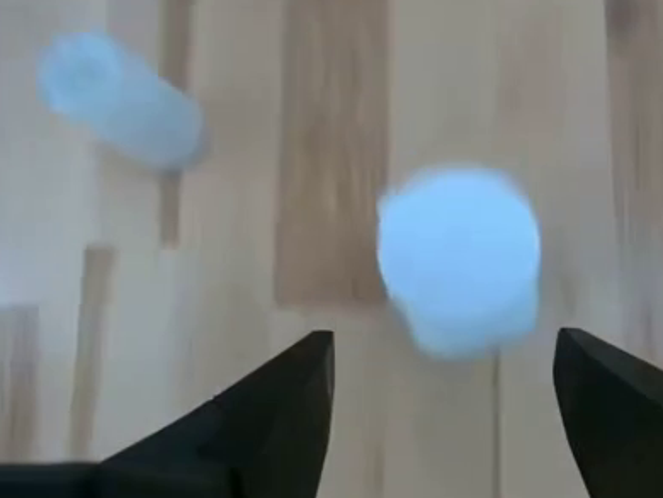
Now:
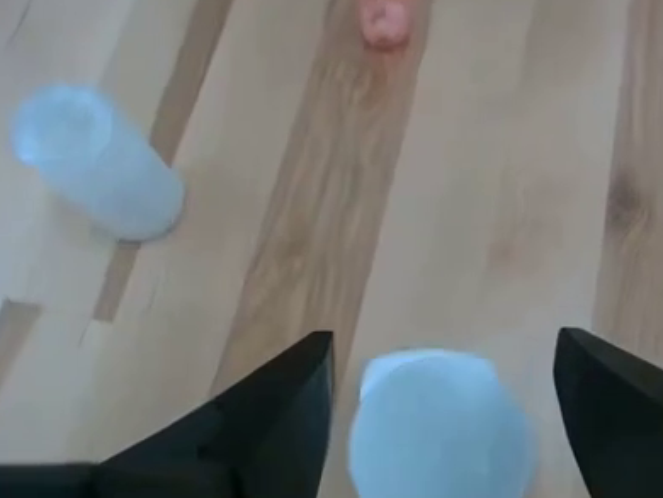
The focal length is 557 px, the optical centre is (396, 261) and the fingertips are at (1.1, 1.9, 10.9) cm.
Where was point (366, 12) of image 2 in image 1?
out of view
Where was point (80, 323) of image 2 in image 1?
[151, 260]
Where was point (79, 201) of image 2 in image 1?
[112, 142]
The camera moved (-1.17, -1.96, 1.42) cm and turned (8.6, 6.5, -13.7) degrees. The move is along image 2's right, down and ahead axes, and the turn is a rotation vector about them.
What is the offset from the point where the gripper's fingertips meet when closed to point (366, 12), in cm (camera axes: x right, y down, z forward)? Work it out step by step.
Match in image 1: out of view, so can't triangulate
Depth by eye ≈ 23.9 cm
Right of the camera = (x - centre x) · depth / focal length = (366 - 396) · 23.9 / 557 = -1.3 cm
Down from the camera = (y - centre y) · depth / focal length = (12 - 261) · 23.9 / 557 = -10.7 cm
Offset = (right, down, depth) - fingertips = (-1.3, -10.7, 23.9) - (1.1, 1.9, 10.9) = (-2.4, -12.6, 13.0) cm
Is that point where the fingertips would close? no
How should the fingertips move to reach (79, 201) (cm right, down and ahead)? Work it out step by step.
Match in image 1: (112, 142)
Lens distortion: small
Without the rotation = (112, 142) rotated by (-8.6, -6.5, 13.7) degrees = (67, 149)
Shift in y = 149 - 201 = -52 px
Pixels from centre = 149 - 261 = -112 px
Depth = (focal length · move down - pixels from centre · move ahead) / shift = (557 · (-1.96) - (-112) · 1.42) / (-52) = (-1091.72 - (-159.04)) / (-52) = -932.68 / (-52) = 17.9 cm
Right of the camera = (x - centre x) · depth / focal length = (79 - 396) · 17.9 / 557 = -10.2 cm
Down from the camera = (y - centre y) · depth / focal length = (201 - 261) · 17.9 / 557 = -1.9 cm
Offset = (right, down, depth) - fingertips = (-10.2, -1.9, 17.9) - (1.1, 1.9, 10.9) = (-11.3, -3.8, 7.0) cm
Is that point where the fingertips would close? no
